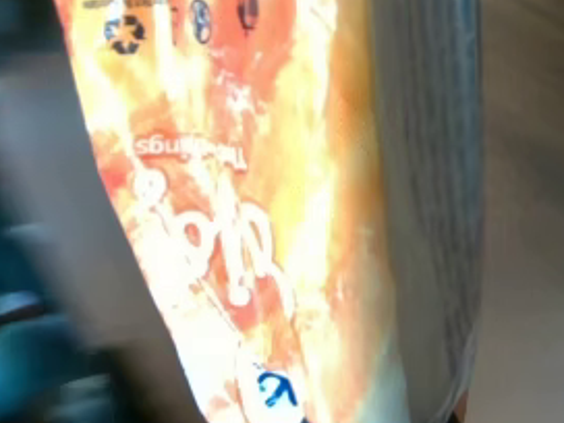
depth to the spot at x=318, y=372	7 cm
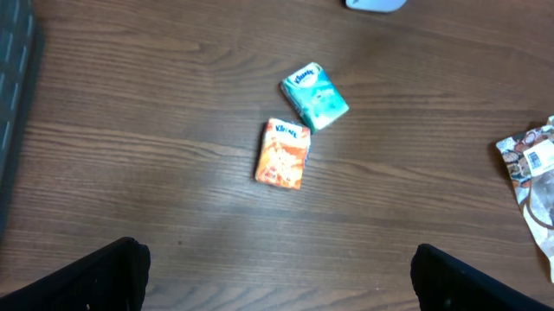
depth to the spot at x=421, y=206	38 cm
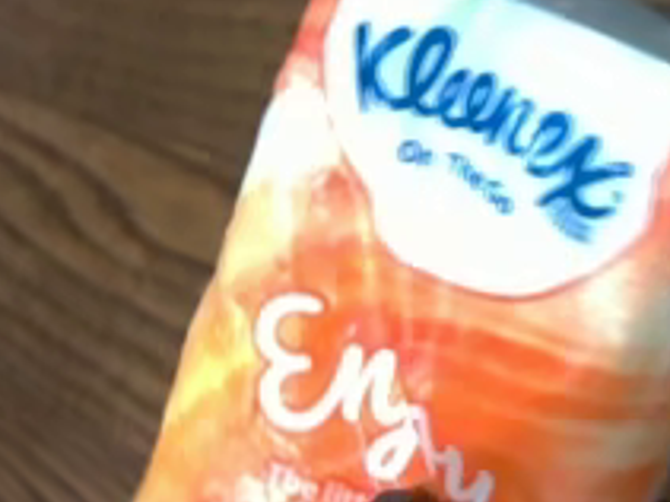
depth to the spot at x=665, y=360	8 cm
